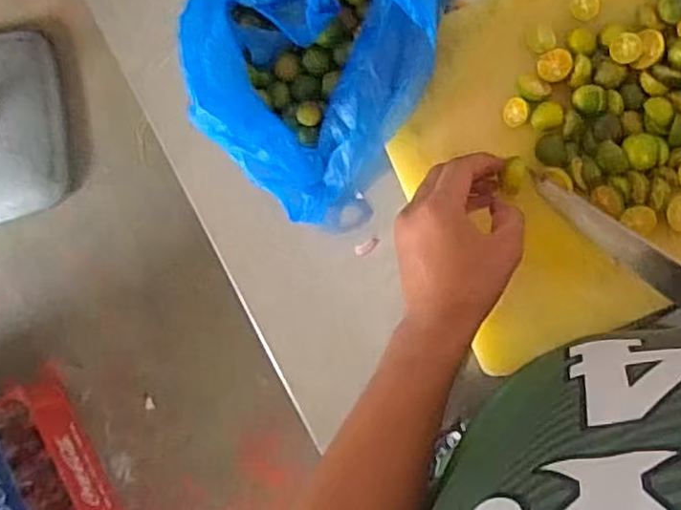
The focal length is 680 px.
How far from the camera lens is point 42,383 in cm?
151.0

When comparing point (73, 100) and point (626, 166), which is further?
point (73, 100)

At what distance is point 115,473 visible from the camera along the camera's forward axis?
152.3cm

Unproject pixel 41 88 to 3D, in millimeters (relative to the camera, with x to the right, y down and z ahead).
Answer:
(-655, -375, 1575)

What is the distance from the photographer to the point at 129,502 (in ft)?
4.957

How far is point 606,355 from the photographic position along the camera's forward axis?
34.6 cm

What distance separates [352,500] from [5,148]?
4.622 ft

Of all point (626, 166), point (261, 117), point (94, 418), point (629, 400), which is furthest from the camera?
point (94, 418)

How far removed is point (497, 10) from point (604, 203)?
7.44 inches

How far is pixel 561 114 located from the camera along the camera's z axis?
1.734 ft

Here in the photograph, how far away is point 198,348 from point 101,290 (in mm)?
271

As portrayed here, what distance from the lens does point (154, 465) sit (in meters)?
1.486

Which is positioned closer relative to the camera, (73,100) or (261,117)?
(261,117)

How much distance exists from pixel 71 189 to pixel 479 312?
1.337 m

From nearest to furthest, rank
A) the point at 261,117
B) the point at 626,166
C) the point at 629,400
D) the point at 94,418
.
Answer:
the point at 629,400 < the point at 626,166 < the point at 261,117 < the point at 94,418

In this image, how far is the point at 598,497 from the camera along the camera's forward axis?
8.95 inches

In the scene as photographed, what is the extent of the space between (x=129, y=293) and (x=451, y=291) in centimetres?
120.8

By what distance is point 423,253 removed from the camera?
1.564 ft

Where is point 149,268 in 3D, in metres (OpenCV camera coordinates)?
(-0.407, 0.027, 1.536)

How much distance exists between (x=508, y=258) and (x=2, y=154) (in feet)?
4.558

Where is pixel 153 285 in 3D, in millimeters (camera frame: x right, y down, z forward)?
(-396, 62, 1528)

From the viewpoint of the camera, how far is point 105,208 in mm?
1571

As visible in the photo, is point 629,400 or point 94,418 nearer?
point 629,400
